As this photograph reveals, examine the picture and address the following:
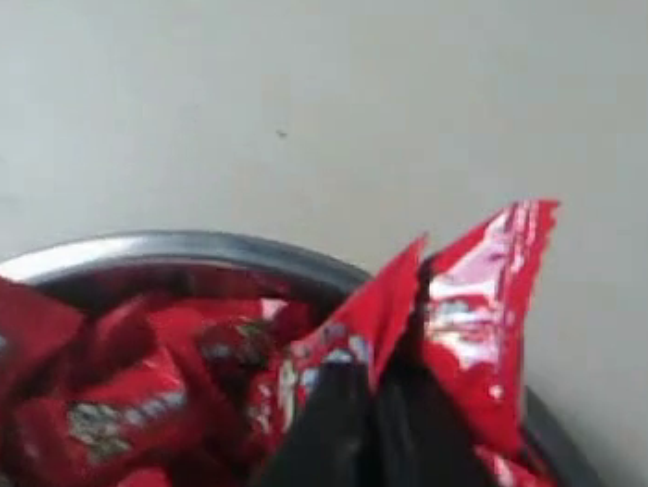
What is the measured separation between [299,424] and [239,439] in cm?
14.3

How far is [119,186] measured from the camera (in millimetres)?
276

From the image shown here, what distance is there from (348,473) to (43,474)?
0.537ft

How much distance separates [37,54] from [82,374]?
112 millimetres

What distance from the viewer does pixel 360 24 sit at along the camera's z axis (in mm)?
281

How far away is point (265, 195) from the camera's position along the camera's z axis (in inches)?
10.61

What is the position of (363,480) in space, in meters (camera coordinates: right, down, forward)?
(0.004, 0.024, 0.093)

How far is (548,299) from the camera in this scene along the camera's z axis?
0.251m

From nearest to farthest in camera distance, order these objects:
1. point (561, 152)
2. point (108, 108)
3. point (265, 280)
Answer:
1. point (265, 280)
2. point (561, 152)
3. point (108, 108)

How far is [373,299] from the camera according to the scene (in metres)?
0.114

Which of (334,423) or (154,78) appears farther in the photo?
(154,78)

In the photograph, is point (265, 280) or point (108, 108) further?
point (108, 108)

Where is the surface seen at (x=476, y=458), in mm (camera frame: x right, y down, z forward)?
(15, 21, 92)

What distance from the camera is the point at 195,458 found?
23.5 centimetres

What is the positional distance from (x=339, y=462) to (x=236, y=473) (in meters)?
0.155

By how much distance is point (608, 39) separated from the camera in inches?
10.61

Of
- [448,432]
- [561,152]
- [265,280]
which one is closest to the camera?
[448,432]

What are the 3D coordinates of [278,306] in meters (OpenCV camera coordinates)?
(-0.011, 0.016, 0.231)

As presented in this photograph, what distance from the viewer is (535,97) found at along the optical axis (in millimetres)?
268

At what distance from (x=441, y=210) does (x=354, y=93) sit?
0.150 feet

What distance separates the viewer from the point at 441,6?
279 millimetres

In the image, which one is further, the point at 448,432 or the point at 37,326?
the point at 37,326

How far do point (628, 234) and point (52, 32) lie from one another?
188 mm
